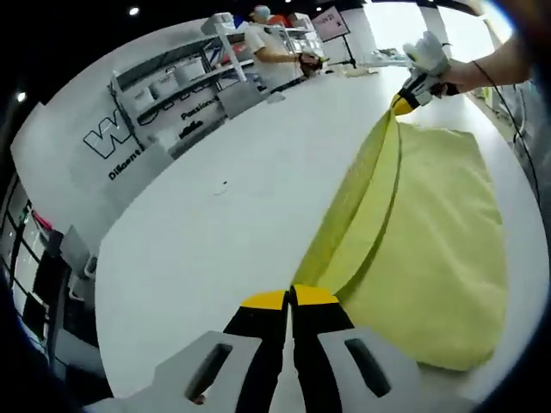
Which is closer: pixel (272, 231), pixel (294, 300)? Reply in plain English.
Pixel (294, 300).
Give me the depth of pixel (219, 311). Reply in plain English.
Somewhere near 16.2 cm.
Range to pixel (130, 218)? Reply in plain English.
That's 50.0 cm.
